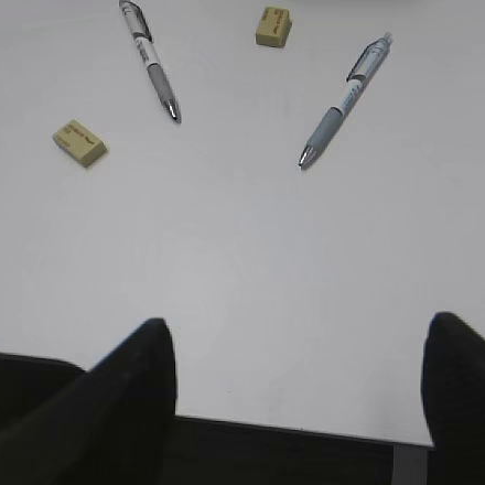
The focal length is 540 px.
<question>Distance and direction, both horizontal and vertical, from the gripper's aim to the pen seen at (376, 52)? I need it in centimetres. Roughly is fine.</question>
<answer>7 cm right / 3 cm up</answer>
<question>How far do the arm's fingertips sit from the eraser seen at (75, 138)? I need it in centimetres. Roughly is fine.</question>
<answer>roughly 33 cm</answer>
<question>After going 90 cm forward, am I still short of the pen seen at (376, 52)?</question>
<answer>no</answer>
